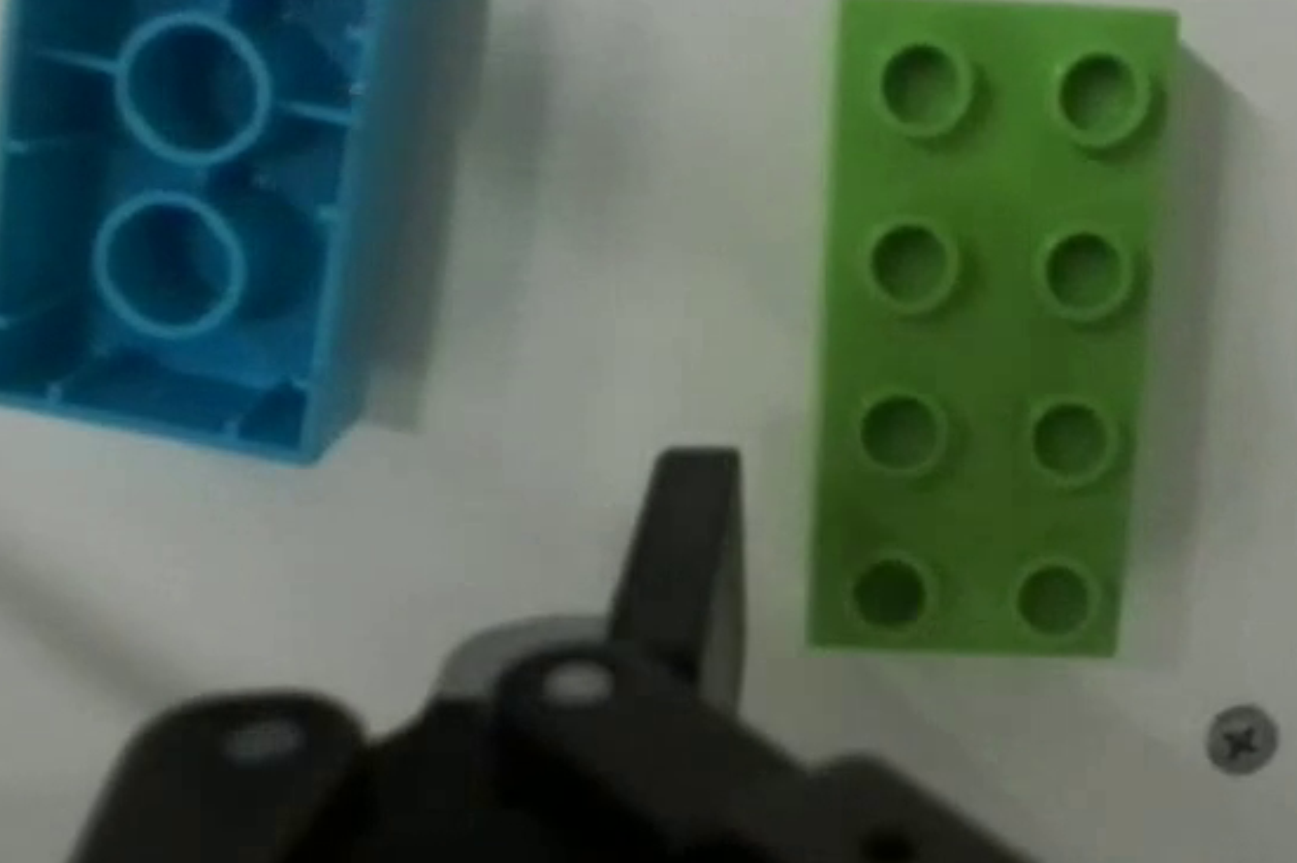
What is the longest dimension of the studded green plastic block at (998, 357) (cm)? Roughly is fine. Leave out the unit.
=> 6
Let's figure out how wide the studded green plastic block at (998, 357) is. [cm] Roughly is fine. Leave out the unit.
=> 3
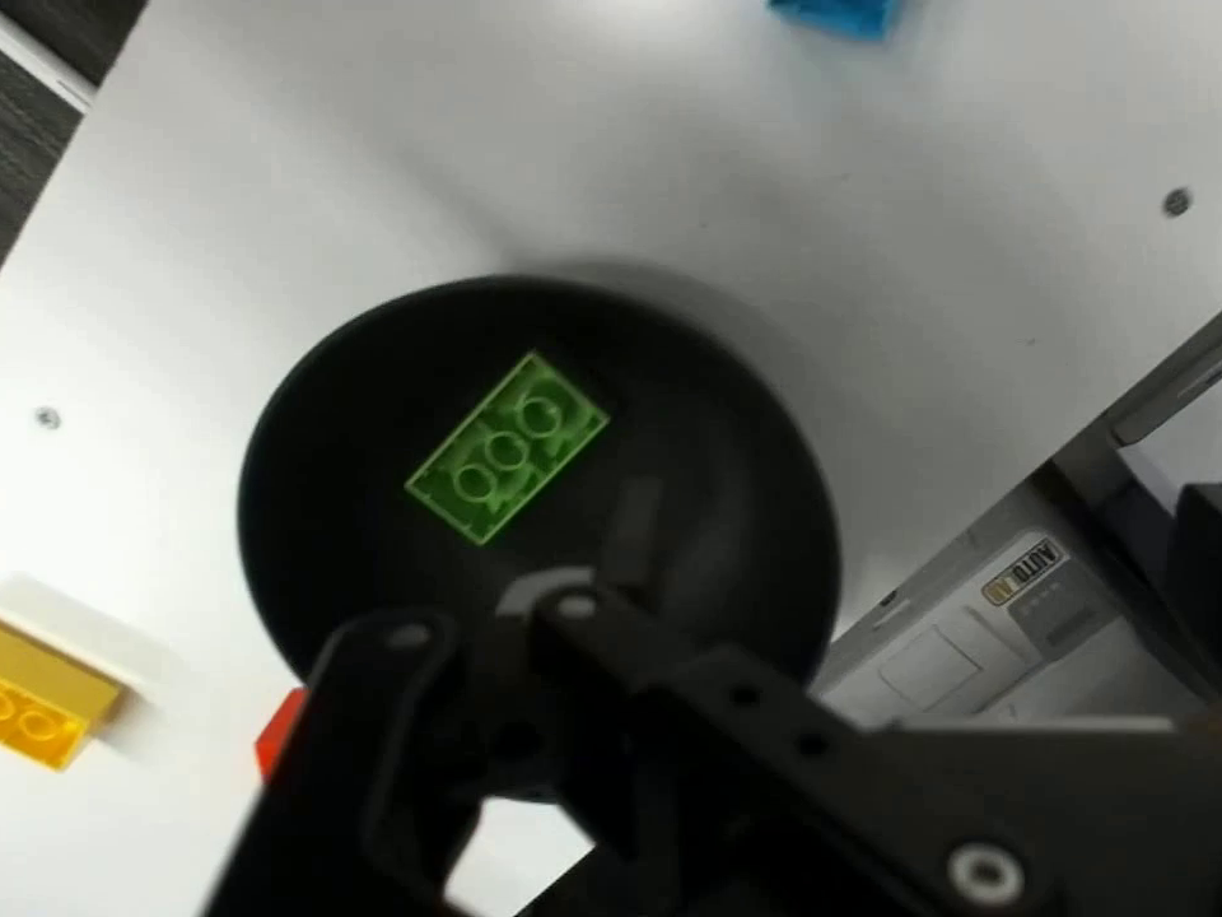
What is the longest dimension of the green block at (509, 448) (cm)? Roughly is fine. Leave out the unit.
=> 6
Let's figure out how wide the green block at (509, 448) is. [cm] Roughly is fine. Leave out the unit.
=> 3
